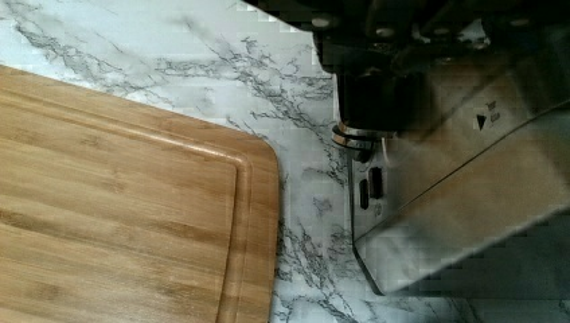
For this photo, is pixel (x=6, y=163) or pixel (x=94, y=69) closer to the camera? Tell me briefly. Out of pixel (x=6, y=163) and pixel (x=94, y=69), closest to the camera is pixel (x=6, y=163).
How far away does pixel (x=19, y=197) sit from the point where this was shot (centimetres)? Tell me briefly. Seen from the camera, pixel (x=19, y=197) lies at a depth of 21.4 centimeters.
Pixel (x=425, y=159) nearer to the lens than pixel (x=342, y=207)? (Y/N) Y
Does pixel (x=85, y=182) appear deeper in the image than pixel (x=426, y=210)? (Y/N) Y
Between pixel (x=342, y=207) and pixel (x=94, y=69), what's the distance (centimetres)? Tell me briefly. From pixel (x=342, y=207) to pixel (x=94, y=69) it is 18.8 centimeters.
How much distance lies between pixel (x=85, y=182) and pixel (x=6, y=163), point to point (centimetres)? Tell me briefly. Pixel (x=6, y=163) lies at a distance from pixel (x=85, y=182) of about 4.2 centimeters.
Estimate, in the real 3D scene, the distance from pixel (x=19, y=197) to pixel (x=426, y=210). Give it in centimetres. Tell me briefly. Going straight from pixel (x=19, y=197) to pixel (x=426, y=210) covers 20.0 centimeters.
